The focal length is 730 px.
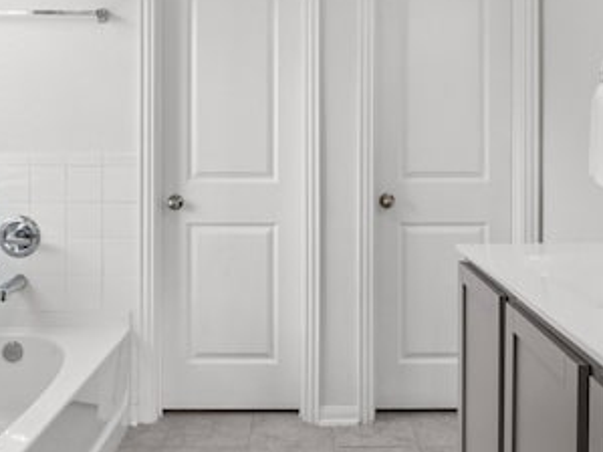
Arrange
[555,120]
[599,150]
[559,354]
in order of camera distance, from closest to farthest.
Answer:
[559,354], [599,150], [555,120]

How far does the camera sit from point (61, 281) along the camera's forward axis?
2984 mm

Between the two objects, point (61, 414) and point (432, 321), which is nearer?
point (61, 414)

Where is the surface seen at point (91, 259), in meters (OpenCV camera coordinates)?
(-0.85, 0.12, 2.97)

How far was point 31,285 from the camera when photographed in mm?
2999

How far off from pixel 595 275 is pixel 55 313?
7.01 ft

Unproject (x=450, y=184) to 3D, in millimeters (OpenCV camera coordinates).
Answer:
(613, -178, 2992)

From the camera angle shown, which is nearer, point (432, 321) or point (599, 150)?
point (599, 150)

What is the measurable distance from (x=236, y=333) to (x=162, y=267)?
41 cm

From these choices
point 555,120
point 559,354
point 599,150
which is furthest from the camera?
point 555,120

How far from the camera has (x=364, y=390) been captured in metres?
3.00

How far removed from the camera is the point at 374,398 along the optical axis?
3058 mm

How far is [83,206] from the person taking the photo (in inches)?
116

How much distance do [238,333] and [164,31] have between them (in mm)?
1281

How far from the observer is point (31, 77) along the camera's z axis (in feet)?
9.44

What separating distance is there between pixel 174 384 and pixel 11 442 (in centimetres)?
114

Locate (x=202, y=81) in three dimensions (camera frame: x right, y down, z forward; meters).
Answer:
(-0.41, -0.59, 2.92)

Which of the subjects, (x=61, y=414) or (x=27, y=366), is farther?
(x=27, y=366)

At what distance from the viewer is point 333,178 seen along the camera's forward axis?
2.90 meters

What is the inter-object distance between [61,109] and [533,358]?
85.5 inches

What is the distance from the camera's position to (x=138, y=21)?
9.24ft

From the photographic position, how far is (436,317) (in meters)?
3.08

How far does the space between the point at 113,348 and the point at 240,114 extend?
1.02 meters
